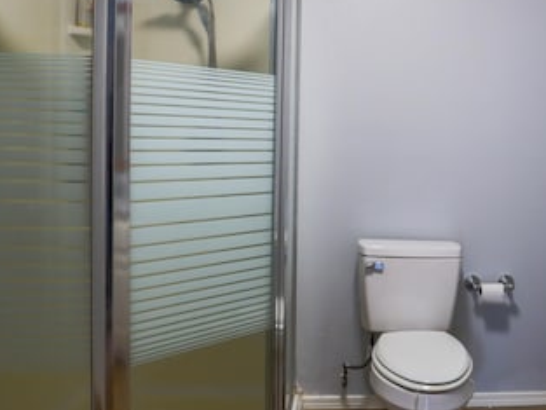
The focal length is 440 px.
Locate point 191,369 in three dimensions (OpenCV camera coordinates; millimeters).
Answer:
(-233, 517, 1597)

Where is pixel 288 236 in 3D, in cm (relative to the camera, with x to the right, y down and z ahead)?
(8, 11, 174)

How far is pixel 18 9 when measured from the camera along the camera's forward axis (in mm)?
1460

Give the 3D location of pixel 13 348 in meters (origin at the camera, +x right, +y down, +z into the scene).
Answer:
(-0.71, 0.40, 1.55)

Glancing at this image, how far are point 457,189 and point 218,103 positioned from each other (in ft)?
3.51

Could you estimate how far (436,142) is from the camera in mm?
1797

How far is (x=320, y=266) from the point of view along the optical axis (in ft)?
6.51

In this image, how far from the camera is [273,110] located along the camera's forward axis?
62.0 inches

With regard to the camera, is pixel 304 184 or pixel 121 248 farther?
pixel 304 184

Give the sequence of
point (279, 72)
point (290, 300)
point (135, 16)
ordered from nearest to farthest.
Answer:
point (135, 16), point (279, 72), point (290, 300)

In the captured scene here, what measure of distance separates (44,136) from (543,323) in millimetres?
2030

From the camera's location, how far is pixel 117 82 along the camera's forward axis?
4.29ft

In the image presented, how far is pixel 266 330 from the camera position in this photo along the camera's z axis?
1.69 meters

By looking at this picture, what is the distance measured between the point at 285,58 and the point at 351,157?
55cm

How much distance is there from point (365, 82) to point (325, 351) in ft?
3.94

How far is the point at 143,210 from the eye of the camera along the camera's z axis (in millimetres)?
1409

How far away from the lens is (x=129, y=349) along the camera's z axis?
1.44m

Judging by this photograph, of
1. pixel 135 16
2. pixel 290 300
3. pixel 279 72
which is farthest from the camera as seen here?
pixel 290 300

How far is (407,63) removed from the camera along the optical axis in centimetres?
178

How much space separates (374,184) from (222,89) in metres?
0.79

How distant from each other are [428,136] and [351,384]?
115 cm

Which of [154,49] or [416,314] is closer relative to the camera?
[154,49]
